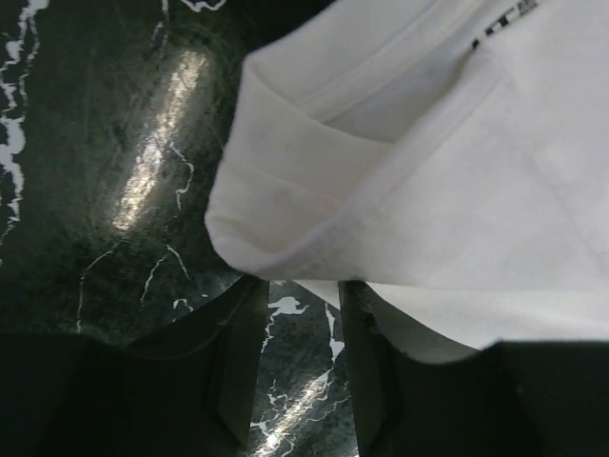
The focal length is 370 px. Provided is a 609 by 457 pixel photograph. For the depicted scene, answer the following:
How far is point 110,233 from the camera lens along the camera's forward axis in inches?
5.44

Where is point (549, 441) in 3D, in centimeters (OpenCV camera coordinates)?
(1.9, 1.7, 2.9)

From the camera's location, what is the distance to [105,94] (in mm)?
119

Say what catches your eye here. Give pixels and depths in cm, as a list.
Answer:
- pale glare (157,153): 12.7 cm

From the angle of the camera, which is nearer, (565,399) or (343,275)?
(565,399)

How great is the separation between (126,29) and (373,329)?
113mm

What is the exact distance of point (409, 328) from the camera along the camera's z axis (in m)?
0.09

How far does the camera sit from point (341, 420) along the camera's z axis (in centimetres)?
19.3

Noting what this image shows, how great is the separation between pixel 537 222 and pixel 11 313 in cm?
21.3

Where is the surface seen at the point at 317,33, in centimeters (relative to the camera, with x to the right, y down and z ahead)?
(0.4, -6.2, 11.6)

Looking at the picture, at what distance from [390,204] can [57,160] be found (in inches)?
4.60

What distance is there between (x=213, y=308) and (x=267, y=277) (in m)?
0.04

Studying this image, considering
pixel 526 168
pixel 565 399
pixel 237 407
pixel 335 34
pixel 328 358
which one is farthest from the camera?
pixel 328 358

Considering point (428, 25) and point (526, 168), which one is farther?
point (526, 168)

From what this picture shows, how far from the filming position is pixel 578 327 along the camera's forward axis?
0.17 meters

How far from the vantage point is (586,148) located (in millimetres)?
135

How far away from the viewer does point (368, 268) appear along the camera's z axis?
0.14m

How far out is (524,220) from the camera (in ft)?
0.47
